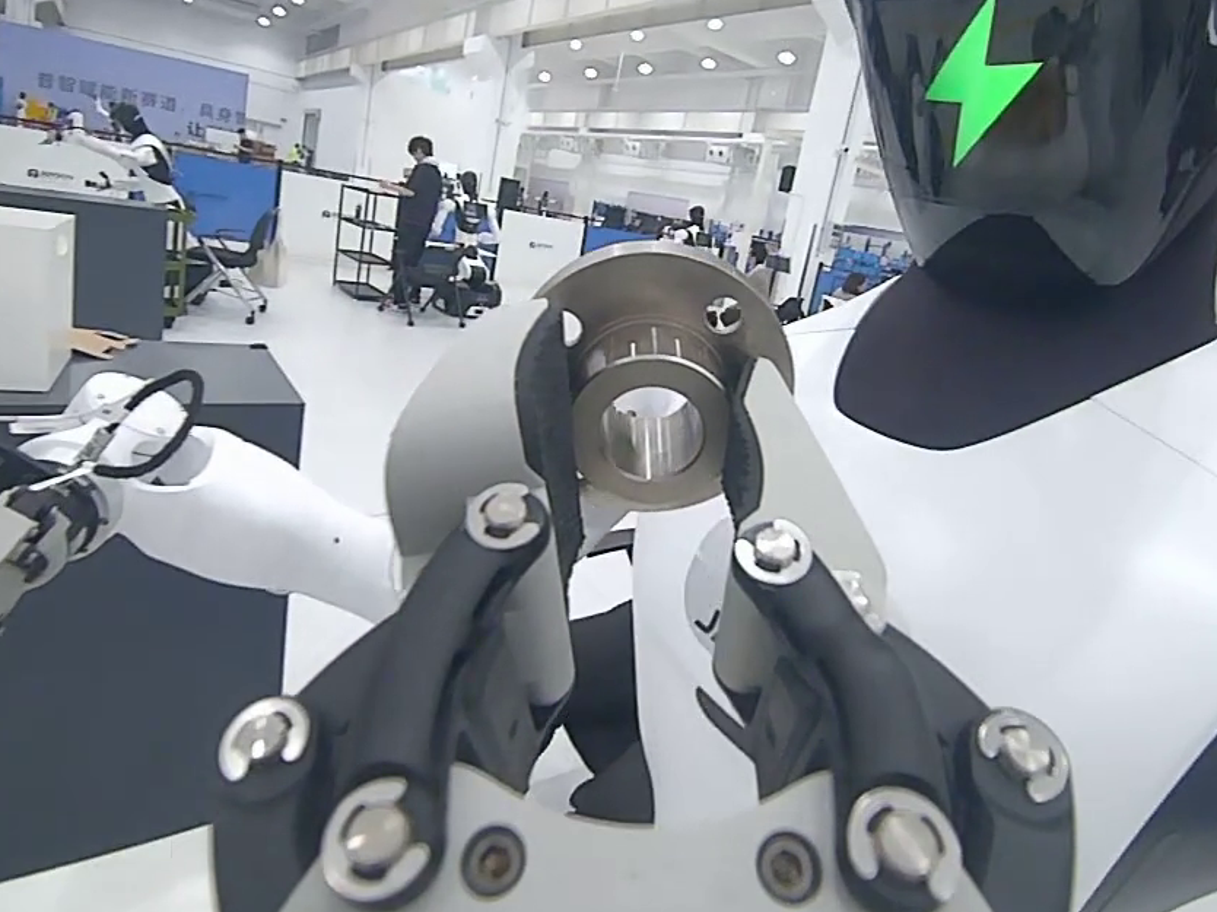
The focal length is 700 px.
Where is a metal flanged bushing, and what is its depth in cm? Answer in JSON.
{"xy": [671, 327], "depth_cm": 12.9}
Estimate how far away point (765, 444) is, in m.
0.109
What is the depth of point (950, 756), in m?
0.075
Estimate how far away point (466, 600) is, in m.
0.080
